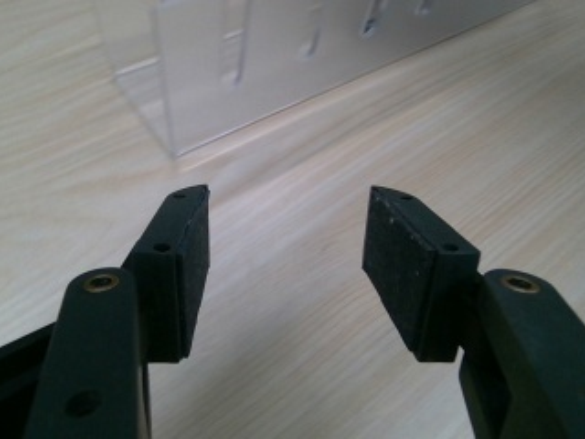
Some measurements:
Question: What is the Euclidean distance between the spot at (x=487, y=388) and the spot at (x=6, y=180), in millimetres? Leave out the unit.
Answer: 181

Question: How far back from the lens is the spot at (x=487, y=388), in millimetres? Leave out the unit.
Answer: 70

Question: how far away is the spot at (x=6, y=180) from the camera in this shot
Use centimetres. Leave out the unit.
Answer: 15.6

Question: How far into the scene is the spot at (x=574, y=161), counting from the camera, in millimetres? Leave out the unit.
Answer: 212

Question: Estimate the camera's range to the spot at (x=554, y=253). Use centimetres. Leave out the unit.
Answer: 17.8

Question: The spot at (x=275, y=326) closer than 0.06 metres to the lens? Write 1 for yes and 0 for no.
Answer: 0

